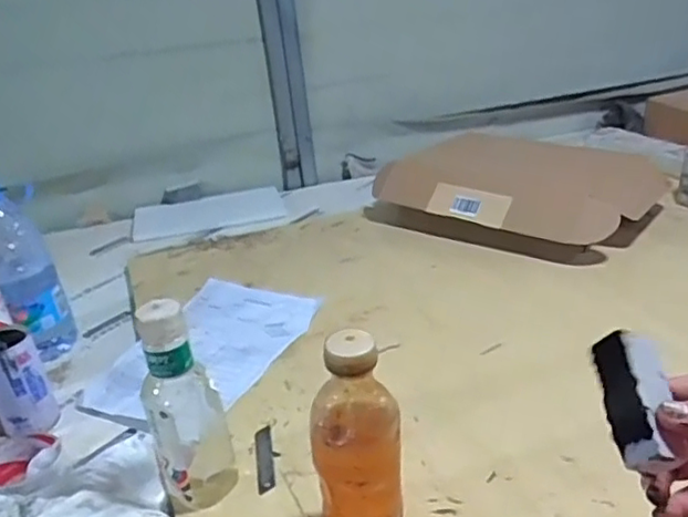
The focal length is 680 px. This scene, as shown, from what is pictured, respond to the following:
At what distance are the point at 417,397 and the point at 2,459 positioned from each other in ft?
1.441

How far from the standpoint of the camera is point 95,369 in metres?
0.912

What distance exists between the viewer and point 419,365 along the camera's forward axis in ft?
2.661

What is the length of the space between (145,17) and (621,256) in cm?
92.3

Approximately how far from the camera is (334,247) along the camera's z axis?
3.710ft

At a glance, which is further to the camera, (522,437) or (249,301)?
(249,301)

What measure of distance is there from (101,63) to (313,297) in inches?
26.67

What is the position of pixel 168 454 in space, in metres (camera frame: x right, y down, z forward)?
(-0.160, 0.180, 0.623)

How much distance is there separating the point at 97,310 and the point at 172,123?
1.604 ft

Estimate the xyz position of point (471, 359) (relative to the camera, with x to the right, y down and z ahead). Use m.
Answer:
(0.158, 0.124, 0.823)

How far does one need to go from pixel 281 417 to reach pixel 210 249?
0.482m

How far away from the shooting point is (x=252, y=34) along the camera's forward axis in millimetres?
1285

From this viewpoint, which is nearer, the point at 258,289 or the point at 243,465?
the point at 243,465

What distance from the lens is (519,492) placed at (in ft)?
2.056

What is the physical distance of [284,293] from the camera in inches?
39.81

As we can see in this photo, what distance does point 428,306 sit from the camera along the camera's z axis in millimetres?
973

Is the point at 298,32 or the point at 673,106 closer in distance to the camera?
the point at 298,32

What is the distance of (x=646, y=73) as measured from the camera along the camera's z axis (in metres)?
1.408

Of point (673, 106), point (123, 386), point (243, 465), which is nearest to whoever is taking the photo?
point (243, 465)

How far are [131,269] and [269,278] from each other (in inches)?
10.12

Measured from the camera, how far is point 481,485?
639 millimetres

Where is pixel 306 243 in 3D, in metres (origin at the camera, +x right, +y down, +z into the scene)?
(-0.061, -0.025, 1.151)

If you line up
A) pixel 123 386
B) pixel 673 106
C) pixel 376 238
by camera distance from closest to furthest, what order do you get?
1. pixel 123 386
2. pixel 376 238
3. pixel 673 106
